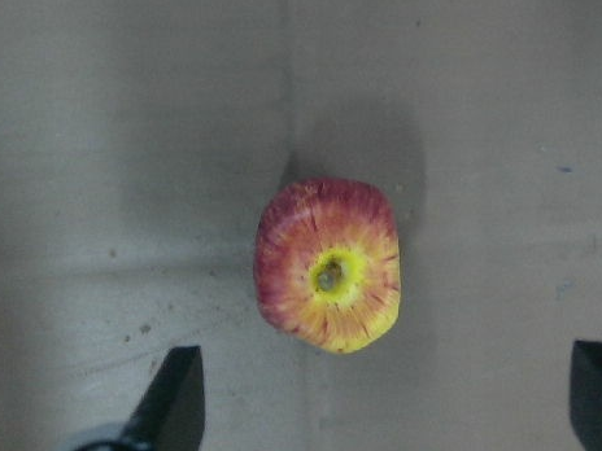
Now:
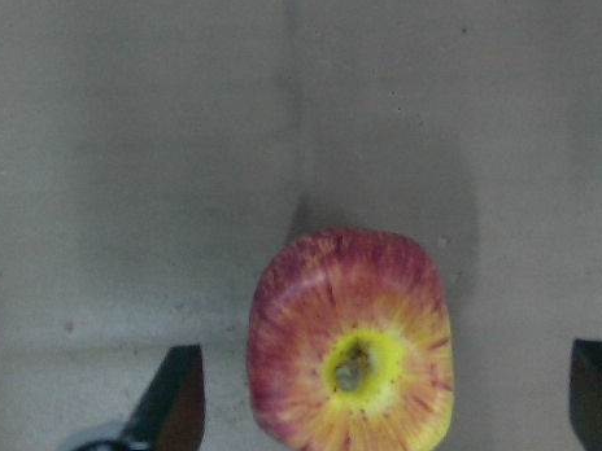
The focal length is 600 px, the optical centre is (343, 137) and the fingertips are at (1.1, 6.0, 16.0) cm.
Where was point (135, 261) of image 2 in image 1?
[163, 203]
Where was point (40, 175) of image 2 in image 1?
[88, 136]
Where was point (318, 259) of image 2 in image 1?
[305, 200]
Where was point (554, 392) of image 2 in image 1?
[481, 299]
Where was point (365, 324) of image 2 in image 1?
[338, 244]
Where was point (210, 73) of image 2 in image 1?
[220, 57]
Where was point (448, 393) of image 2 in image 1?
[395, 292]
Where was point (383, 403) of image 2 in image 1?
[350, 298]
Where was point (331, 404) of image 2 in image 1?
[314, 299]
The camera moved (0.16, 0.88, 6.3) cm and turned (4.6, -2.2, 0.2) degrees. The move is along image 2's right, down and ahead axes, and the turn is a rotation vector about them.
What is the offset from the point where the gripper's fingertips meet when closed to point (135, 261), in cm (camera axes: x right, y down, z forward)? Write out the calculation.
Same point in image 1: (163, 203)
Lens distortion: small
Corrected for the turn = (163, 203) rotated by (-4.6, 2.2, -0.2) degrees = (186, 252)
Parallax in x = 186 - 135 = 51 px
Pixels from centre = 186 - 343 = -157 px
Depth = (focal length * move right - pixels from centre * move ahead) / parallax = (600 * 0.16 - (-157) * 6.3) / 51 = (96 - (-989.1)) / 51 = 1085.1 / 51 = 21.3 cm
Right of the camera = (x - centre x) * depth / focal length = (135 - 343) * 21.3 / 600 = -7.4 cm
Down from the camera = (y - centre y) * depth / focal length = (261 - 137) * 21.3 / 600 = 4.4 cm
Offset = (right, down, depth) - fingertips = (-7.4, 4.4, 21.3) - (1.1, 6.0, 16.0) = (-8.5, -1.6, 5.3) cm
If I closed now, would that point be between the fingertips? no
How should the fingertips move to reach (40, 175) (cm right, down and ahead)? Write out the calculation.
Same point in image 1: (88, 136)
Lens distortion: small
Corrected for the turn = (88, 136) rotated by (-4.6, 2.2, -0.2) degrees = (114, 185)
Parallax in x = 114 - 40 = 74 px
Pixels from centre = 114 - 343 = -229 px
Depth = (focal length * move right - pixels from centre * move ahead) / parallax = (600 * 0.16 - (-229) * 6.3) / 74 = (96 - (-1442.7)) / 74 = 1538.7 / 74 = 20.8 cm
Right of the camera = (x - centre x) * depth / focal length = (40 - 343) * 20.8 / 600 = -10.5 cm
Down from the camera = (y - centre y) * depth / focal length = (175 - 137) * 20.8 / 600 = 1.3 cm
Offset = (right, down, depth) - fingertips = (-10.5, 1.3, 20.8) - (1.1, 6.0, 16.0) = (-11.6, -4.7, 4.8) cm
If I closed now, would that point be between the fingertips? no
